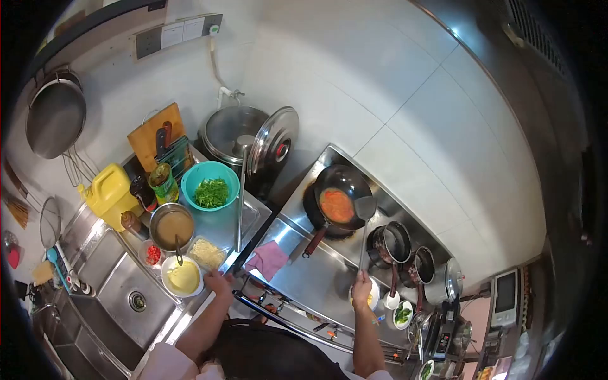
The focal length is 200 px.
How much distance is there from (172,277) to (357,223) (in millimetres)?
878

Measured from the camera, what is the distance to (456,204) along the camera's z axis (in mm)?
820

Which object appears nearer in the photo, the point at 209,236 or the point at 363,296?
the point at 363,296

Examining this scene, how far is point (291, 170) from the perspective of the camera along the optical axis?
132.9 centimetres

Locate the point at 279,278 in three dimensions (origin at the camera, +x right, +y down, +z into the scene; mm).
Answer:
(-80, 347, 779)

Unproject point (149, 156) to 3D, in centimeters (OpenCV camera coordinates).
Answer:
(-52.9, -14.3, 52.9)

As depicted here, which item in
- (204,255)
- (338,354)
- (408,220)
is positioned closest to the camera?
(204,255)

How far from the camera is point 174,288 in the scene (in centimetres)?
54.0

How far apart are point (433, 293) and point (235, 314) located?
1.393 meters

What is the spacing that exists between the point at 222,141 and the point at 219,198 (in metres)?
0.302

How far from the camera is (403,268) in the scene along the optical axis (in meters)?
0.961

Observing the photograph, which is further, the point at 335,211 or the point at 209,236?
the point at 335,211

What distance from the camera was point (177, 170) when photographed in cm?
64.8

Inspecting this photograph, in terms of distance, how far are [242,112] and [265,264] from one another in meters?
0.731

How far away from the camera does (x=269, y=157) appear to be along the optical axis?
33.04 inches

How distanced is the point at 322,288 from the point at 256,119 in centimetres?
95.9

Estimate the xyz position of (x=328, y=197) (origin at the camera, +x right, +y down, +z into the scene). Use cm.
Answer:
(14.9, 0.4, 96.9)

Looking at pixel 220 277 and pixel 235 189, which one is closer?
pixel 220 277

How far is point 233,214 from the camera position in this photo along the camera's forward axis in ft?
2.614

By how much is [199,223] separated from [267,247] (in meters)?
0.307

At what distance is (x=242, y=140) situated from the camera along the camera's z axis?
0.844 metres

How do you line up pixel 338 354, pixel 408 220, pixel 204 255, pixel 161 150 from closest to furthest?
pixel 161 150
pixel 204 255
pixel 338 354
pixel 408 220

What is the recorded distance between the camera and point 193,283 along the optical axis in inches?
22.76
